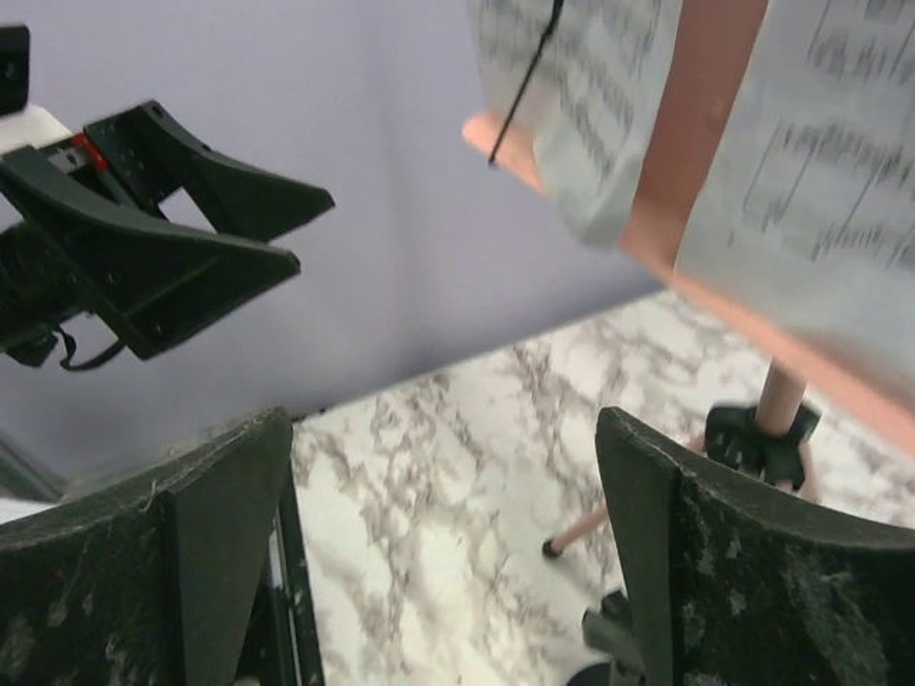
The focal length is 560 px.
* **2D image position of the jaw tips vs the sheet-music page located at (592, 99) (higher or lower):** lower
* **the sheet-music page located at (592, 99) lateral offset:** right by 61 millimeters
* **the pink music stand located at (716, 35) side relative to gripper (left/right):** right
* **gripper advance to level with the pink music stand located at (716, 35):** 133 millimeters
